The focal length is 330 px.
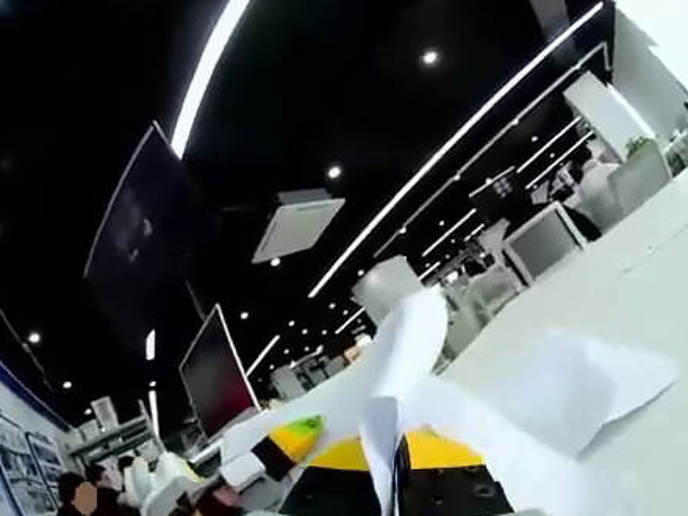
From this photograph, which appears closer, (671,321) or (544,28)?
(671,321)

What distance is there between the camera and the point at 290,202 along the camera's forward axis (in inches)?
127.61

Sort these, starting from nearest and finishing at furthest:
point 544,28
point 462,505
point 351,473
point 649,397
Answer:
point 462,505 < point 351,473 < point 649,397 < point 544,28

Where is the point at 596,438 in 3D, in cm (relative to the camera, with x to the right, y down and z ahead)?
(13.9, 10.1, 12.3)

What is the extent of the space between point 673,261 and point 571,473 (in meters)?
0.29

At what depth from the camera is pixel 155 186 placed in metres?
0.69

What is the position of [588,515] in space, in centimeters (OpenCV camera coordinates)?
(10.0, 11.0, 7.8)

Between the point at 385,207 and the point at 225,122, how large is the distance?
289.4 centimetres

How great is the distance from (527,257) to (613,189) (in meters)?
0.73

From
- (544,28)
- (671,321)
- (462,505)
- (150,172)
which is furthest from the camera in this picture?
(544,28)

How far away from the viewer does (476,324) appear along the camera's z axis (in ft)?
11.09

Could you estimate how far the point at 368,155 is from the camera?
149.42 inches

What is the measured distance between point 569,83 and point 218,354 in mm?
6441

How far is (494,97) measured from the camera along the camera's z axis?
11.232ft

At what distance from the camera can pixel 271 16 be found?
5.829 feet

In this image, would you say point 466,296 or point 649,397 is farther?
point 466,296

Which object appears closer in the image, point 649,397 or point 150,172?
point 649,397

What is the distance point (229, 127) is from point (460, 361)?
255.7 cm

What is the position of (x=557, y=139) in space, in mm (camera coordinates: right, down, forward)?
(4197, -2535, 5363)

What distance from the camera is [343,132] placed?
325.0cm

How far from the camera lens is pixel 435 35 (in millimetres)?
2489

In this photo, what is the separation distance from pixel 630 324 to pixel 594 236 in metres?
1.84

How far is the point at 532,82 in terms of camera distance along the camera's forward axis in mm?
3971
